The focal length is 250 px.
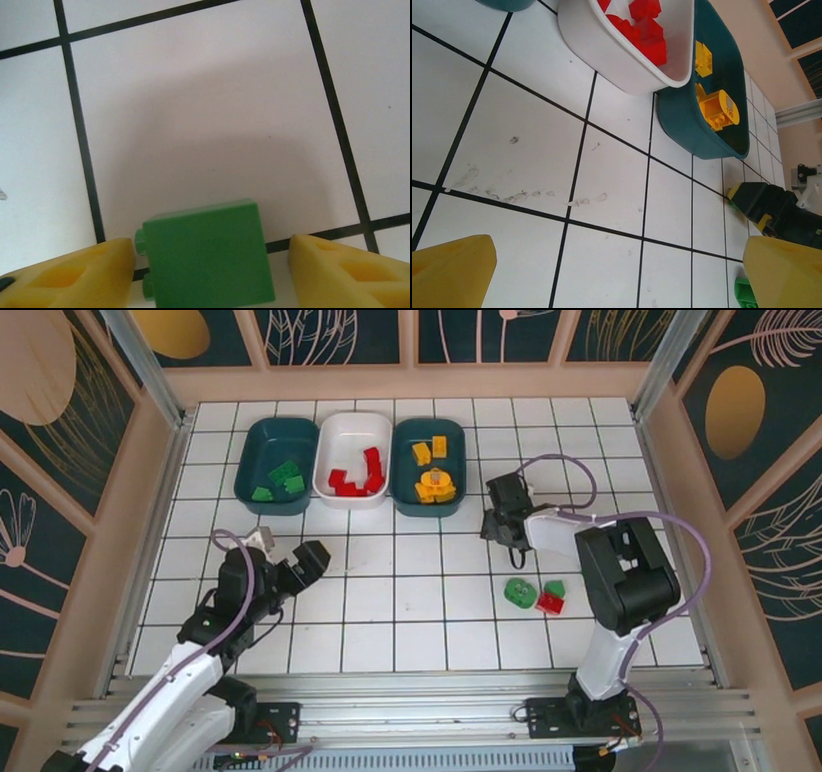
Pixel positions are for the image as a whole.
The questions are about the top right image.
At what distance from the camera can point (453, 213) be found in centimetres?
16.4

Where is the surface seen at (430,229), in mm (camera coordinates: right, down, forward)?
(-114, 45, 154)

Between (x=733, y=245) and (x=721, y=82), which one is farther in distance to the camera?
(x=721, y=82)

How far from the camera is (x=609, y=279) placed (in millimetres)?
237

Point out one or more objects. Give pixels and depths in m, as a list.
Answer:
- white tub [605, 51]: 0.246 m
- teal tub [693, 137]: 0.332 m

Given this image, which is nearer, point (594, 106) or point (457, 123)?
point (457, 123)

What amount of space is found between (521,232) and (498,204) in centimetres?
2.7

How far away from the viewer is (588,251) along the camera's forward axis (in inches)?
8.99

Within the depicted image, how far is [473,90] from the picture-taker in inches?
7.44

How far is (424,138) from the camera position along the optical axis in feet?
0.53

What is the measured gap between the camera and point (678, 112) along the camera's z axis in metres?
0.32

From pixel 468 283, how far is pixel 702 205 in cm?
35.3

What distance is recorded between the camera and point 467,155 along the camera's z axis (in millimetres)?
177

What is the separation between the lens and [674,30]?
352 mm

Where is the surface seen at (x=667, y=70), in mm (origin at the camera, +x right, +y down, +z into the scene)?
(66, -109, 325)

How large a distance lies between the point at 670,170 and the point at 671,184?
0.065 ft

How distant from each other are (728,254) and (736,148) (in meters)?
0.17

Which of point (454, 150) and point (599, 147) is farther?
point (599, 147)
